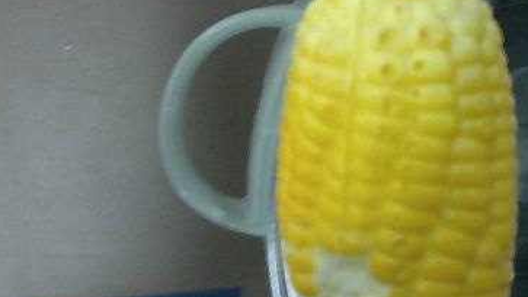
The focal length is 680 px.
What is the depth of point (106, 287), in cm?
35.2
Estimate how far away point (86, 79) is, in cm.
33.4
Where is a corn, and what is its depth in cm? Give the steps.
Pixel: (397, 176)
Edge pixels: (284, 116), (512, 116)
Size in pixels = 512 − 284 = 228 px
True size ≈ 4.0 cm
Distance = focal length × true size / size in pixels = 680 × 4.0 / 228 = 11.9 cm
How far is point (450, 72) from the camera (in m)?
0.110
